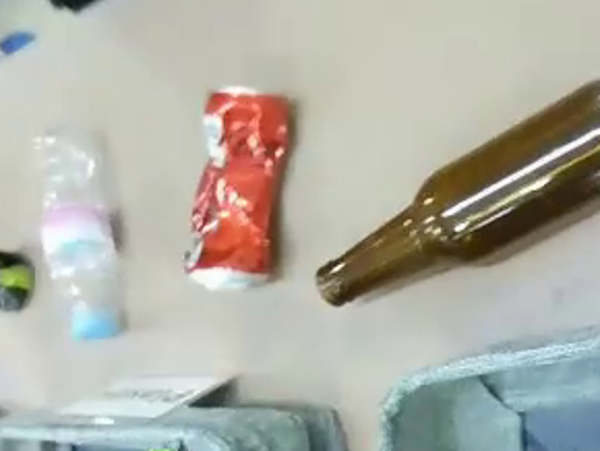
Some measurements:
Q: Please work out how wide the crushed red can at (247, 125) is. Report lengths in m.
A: 0.049 m.
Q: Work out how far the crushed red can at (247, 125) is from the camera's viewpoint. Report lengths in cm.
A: 45.7 cm.
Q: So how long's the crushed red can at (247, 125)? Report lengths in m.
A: 0.124 m.
